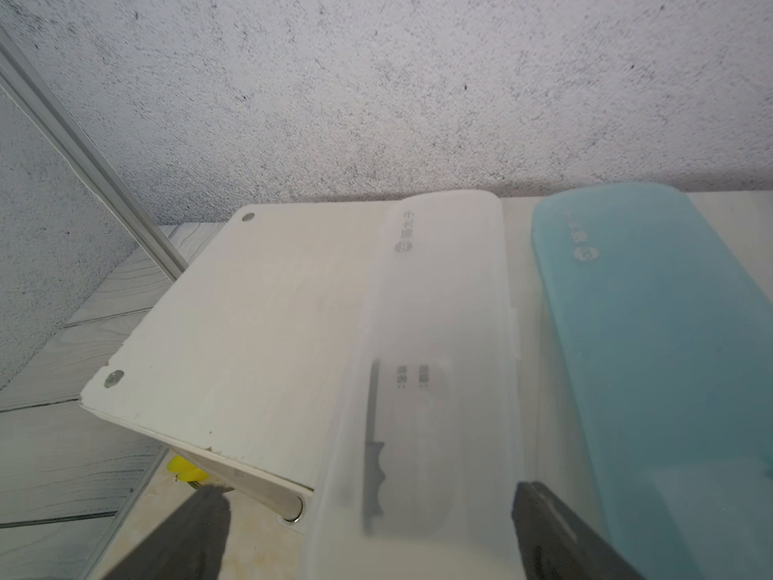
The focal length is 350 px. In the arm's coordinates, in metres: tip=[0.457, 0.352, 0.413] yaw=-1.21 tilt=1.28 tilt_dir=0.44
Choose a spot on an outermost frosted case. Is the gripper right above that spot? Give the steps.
Outermost frosted case: at (423, 465)
Spot straight below the gripper: (406, 533)
Error right in the picture: about 0.009 m
Error up in the picture: about 0.021 m
Picture right, in the arm's axes = (cos(yaw), sin(yaw)) = (cos(-1.21), sin(-1.21)) = (0.353, -0.936)
Picture up, in the arm's axes = (-sin(yaw), cos(yaw)) = (0.936, 0.353)
Move = error right * picture right + error up * picture up = 0.009 * (0.353, -0.936) + 0.021 * (0.936, 0.353) = (0.023, -0.001) m
Goal = tip + move = (0.457, 0.352) + (0.023, -0.001) = (0.480, 0.351) m
Distance to move = sqrt(0.023^2 + (-0.001)^2) = 0.023 m
Lined up (within 0.02 m)? 0.023 >= 0.02, so no
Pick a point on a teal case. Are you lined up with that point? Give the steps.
Teal case: at (704, 386)
Spot straight below the gripper: (406, 533)
Error right in the picture: about 0.112 m
Error up in the picture: about 0.035 m
Picture right, in the arm's axes = (cos(yaw), sin(yaw)) = (cos(-1.21), sin(-1.21)) = (0.353, -0.936)
Picture up, in the arm's axes = (-sin(yaw), cos(yaw)) = (0.936, 0.353)
Move = error right * picture right + error up * picture up = 0.112 * (0.353, -0.936) + 0.035 * (0.936, 0.353) = (0.072, -0.092) m
Goal = tip + move = (0.457, 0.352) + (0.072, -0.092) = (0.529, 0.260) m
Distance to move = sqrt(0.072^2 + (-0.092)^2) = 0.117 m
Lined up (within 0.02 m)? 0.117 >= 0.02, so no
